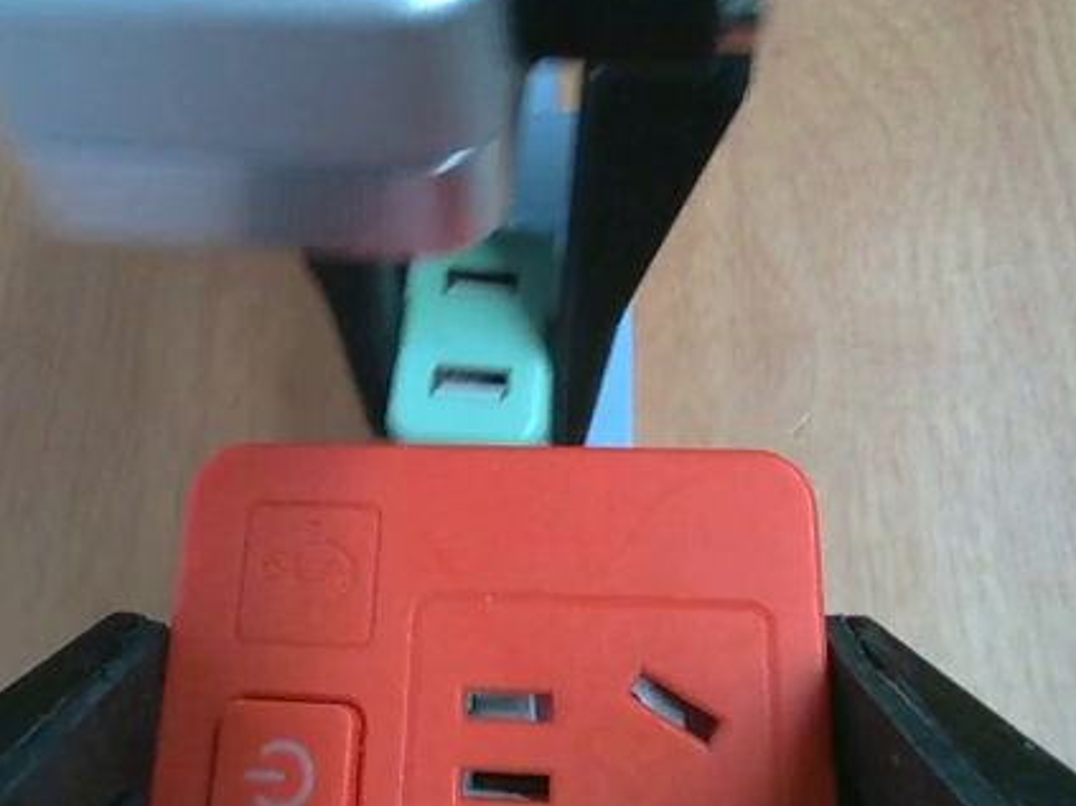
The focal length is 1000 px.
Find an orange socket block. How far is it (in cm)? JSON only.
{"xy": [497, 695], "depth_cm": 8.6}
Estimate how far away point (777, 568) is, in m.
0.087
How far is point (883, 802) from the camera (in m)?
0.079
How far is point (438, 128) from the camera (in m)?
0.071
